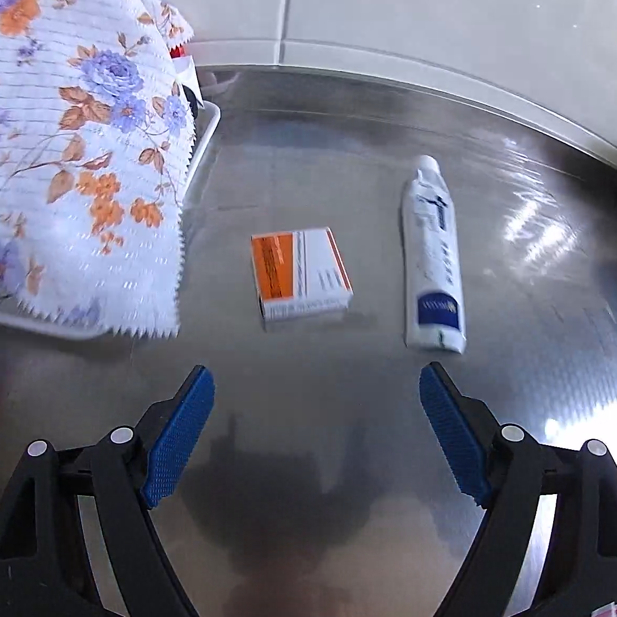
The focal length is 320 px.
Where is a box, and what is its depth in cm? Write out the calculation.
Position in the image: (299, 273)
Endpoints: (255, 279), (343, 265)
Size in pixels = sqrt((343 - 255)^2 + (279 - 265)^2) = 89 px
True size: about 5.0 cm
Distance = focal length * true size / size in pixels = 320 * 5.0 / 89 = 18.0 cm
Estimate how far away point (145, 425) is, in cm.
7.6
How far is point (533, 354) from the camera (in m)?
0.189
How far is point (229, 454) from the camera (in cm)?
13.7
